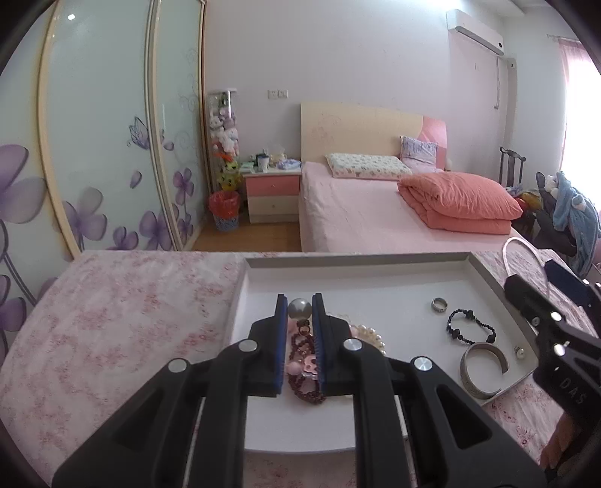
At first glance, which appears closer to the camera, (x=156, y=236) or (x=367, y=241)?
(x=367, y=241)

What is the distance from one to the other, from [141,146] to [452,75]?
9.390ft

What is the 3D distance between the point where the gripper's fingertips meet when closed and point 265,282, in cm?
15.2

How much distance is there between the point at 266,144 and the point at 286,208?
64.9cm

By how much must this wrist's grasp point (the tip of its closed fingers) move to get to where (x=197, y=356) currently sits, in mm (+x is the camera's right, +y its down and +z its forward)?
(-99, 74, 60)

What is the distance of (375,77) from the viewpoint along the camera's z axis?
1.642 meters

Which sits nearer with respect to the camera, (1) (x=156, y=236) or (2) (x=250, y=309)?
(2) (x=250, y=309)

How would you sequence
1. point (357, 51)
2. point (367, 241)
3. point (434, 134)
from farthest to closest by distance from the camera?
point (434, 134)
point (357, 51)
point (367, 241)

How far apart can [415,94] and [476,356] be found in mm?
2409

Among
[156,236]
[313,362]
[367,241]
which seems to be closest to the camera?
[313,362]

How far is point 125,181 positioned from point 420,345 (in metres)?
1.302

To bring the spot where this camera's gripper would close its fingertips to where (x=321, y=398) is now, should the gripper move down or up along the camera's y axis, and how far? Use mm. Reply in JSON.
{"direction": "down", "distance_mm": 91}

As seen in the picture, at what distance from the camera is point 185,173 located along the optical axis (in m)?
1.558

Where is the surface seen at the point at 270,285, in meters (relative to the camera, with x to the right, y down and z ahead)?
(-0.035, 0.049, 0.275)

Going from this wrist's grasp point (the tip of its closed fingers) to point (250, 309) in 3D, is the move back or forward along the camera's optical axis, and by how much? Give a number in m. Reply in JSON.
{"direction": "forward", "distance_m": 0.115}

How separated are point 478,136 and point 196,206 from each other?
10.288 feet

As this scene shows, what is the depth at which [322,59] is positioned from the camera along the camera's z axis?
1.558m

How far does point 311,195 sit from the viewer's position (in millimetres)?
1403

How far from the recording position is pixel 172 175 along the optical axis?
1.372 m

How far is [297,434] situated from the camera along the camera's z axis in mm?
133

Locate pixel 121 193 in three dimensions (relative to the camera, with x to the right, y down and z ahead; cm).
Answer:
(-88.4, -25.3, 87.1)

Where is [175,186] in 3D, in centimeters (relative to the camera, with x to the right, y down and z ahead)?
(-87.3, -41.2, 142.9)

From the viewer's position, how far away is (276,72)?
1617mm

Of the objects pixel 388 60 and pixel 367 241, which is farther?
pixel 388 60

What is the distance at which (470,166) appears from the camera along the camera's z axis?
2.072 meters

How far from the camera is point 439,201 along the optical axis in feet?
3.124

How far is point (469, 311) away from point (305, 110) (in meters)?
2.000
